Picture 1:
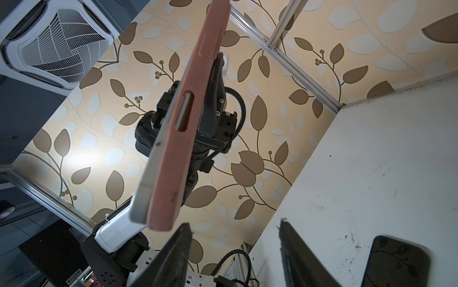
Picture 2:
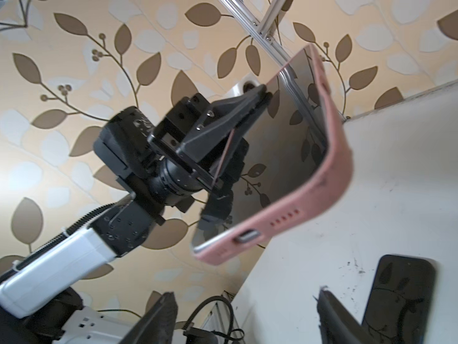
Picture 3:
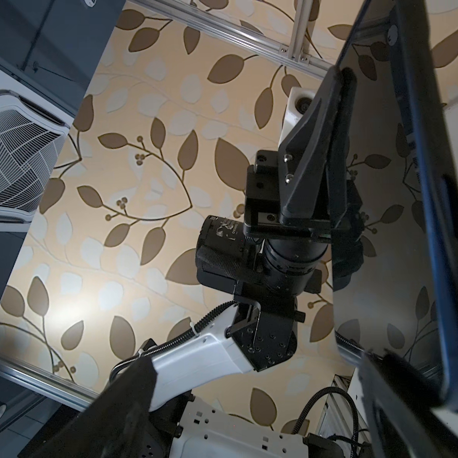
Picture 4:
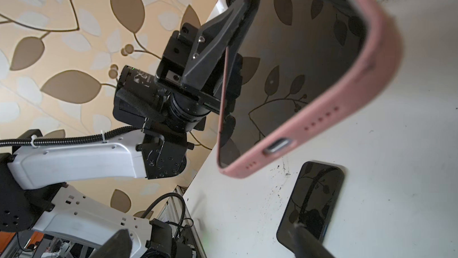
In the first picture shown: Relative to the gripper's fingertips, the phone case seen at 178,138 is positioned 0.028 m to the left, 0.051 m up and 0.013 m forward.
